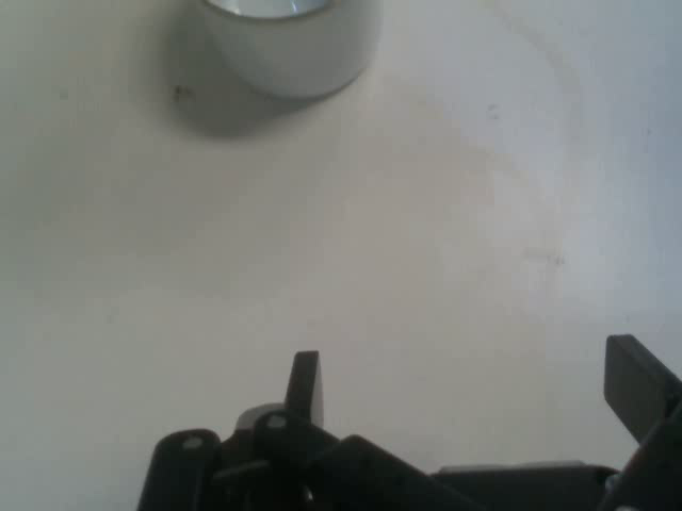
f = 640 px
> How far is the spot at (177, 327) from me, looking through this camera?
36.2 cm
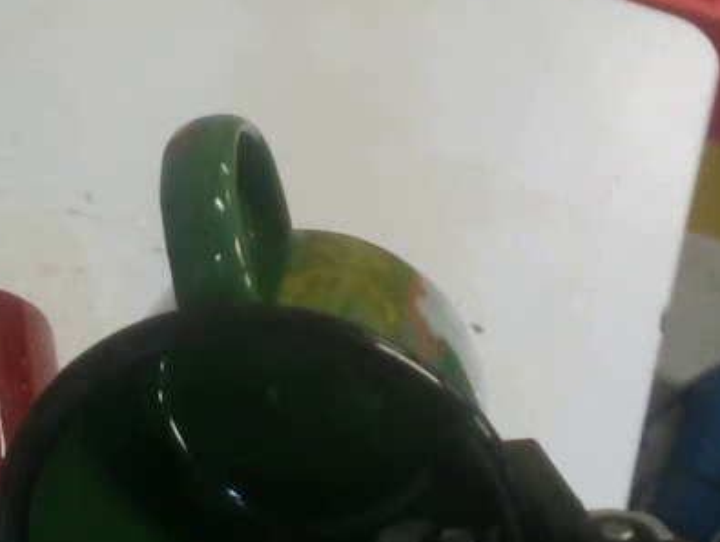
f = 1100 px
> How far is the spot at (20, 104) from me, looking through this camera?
56.1 cm
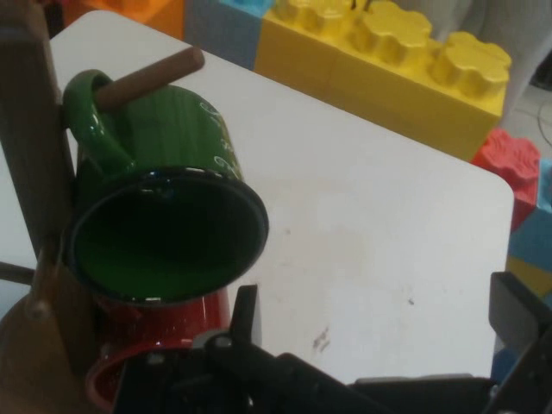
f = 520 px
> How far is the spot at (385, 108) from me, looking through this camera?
102.7 cm
